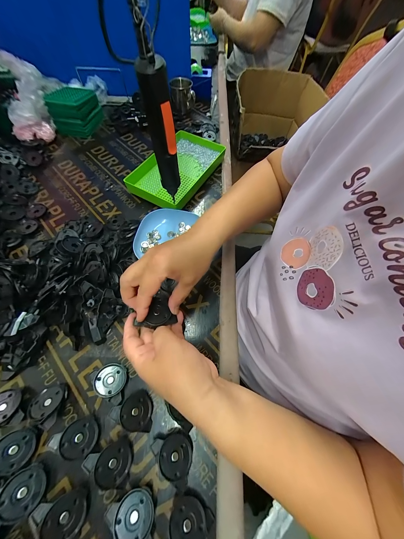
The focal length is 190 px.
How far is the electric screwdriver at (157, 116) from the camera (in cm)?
26.2
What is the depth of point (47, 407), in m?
0.251
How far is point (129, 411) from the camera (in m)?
0.257
